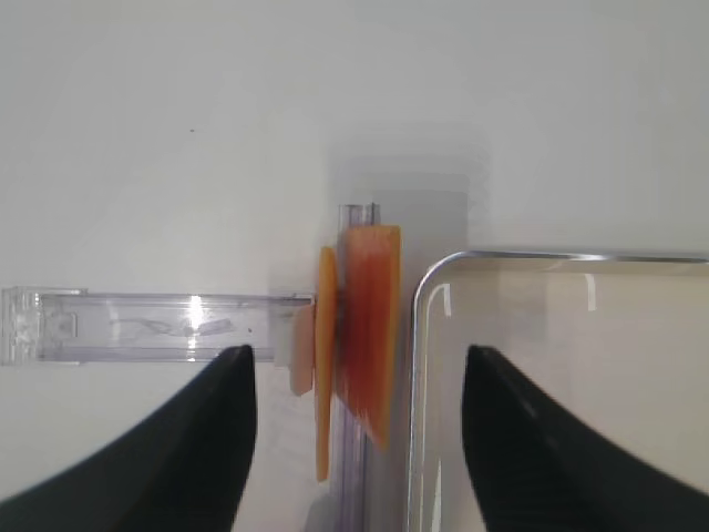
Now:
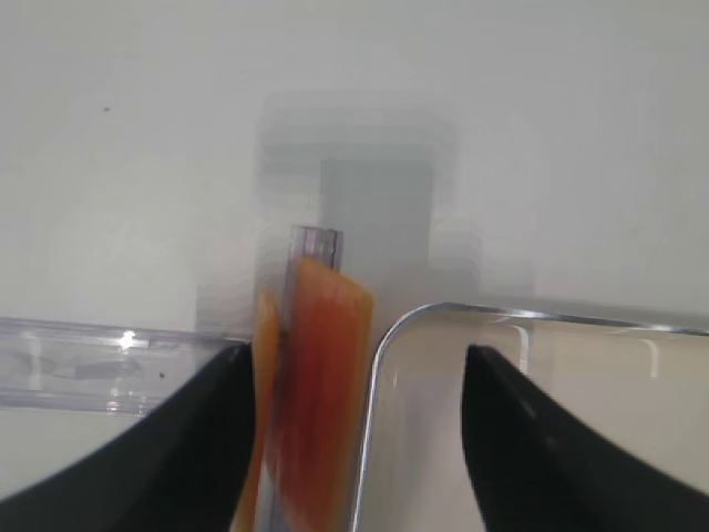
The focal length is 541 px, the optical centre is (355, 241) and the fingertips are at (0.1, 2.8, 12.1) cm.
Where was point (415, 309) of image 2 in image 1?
[447, 257]
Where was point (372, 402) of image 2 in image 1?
[416, 341]
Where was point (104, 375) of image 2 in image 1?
[206, 332]
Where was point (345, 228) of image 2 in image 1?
[382, 204]
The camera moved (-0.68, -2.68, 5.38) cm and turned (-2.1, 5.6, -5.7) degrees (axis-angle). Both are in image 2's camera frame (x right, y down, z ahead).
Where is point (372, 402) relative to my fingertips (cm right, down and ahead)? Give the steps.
In image 1: (416, 341)
Lens distortion: small
With the camera's turn undone = (416, 341) rotated by (2.1, -5.6, 5.7) degrees = (354, 323)
Shift in y = 323 - 402 = -79 px
Pixels from centre = 323 - 241 = 82 px
Depth = (focal length * move down - pixels from centre * move ahead) / shift = (541 * (-2.68) - 82 * 5.38) / (-79) = (-1449.88 - 441.16) / (-79) = -1891.04 / (-79) = 23.9 cm
Right of the camera = (x - centre x) * depth / focal length = (372 - 355) * 23.9 / 541 = 0.8 cm
Down from the camera = (y - centre y) * depth / focal length = (402 - 241) * 23.9 / 541 = 7.1 cm
From the fingertips = (right, down, depth) - fingertips = (0.8, 7.1, 23.9) - (0.1, 2.8, 12.1) = (0.7, 4.3, 11.8) cm
Between the fingers? no
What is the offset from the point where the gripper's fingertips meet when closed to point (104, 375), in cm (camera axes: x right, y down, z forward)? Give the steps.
In image 1: (206, 332)
Lens distortion: small
With the camera's turn undone = (206, 332) rotated by (2.1, -5.6, 5.7) degrees = (141, 296)
Shift in y = 296 - 375 = -79 px
Pixels from centre = 296 - 241 = 55 px
Depth = (focal length * move down - pixels from centre * move ahead) / shift = (541 * (-2.68) - 55 * 5.38) / (-79) = (-1449.88 - 295.9) / (-79) = -1745.78 / (-79) = 22.1 cm
Right of the camera = (x - centre x) * depth / focal length = (104 - 355) * 22.1 / 541 = -10.3 cm
Down from the camera = (y - centre y) * depth / focal length = (375 - 241) * 22.1 / 541 = 5.5 cm
From the fingertips = (right, down, depth) - fingertips = (-10.3, 5.5, 22.1) - (0.1, 2.8, 12.1) = (-10.4, 2.7, 10.0) cm
Between the fingers? no
